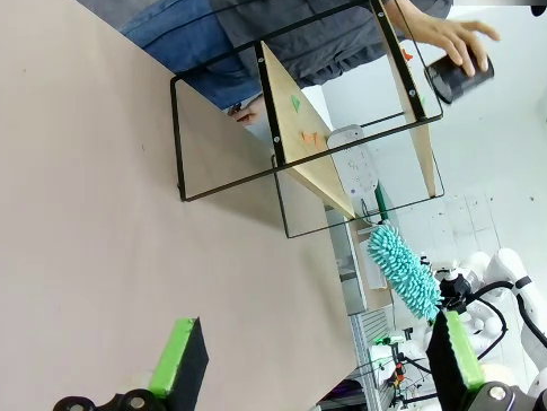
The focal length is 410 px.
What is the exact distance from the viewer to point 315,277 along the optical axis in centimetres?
102.9

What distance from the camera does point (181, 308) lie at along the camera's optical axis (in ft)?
1.60

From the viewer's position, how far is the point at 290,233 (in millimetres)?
942

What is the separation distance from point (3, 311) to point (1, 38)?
25.9 centimetres

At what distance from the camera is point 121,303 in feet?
1.30

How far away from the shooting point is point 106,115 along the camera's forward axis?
45.6 cm

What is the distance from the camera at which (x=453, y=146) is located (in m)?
3.56

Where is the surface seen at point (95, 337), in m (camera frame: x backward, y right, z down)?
(-0.347, -0.168, 0.123)

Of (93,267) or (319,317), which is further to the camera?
(319,317)

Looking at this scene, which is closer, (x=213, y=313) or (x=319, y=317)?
(x=213, y=313)

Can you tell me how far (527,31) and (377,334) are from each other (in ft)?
7.17

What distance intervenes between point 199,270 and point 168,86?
0.947 feet

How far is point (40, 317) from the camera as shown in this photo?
0.30 m

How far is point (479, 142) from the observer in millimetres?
3454

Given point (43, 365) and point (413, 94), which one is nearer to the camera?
point (43, 365)

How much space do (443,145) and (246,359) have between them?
11.547 feet

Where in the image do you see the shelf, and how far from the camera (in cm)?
(318, 176), 63.5 cm

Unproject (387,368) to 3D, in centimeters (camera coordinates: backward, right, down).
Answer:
(-199.1, 60.2, 86.2)
